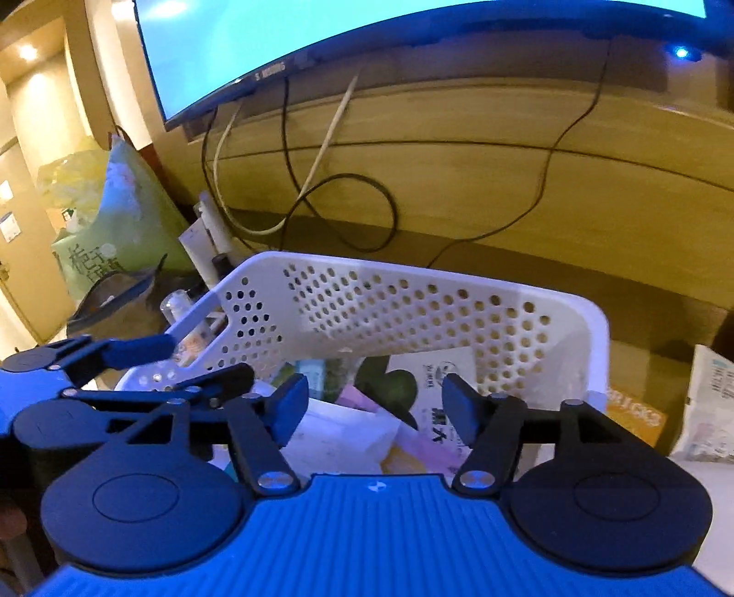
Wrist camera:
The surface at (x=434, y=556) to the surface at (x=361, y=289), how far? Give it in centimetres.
24.7 cm
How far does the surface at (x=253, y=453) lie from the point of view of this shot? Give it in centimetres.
6.4 cm
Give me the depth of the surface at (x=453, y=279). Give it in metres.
0.226 m
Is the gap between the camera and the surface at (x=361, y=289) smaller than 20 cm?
no
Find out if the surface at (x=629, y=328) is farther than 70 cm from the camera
no
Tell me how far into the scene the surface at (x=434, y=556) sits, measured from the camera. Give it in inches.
1.5 in
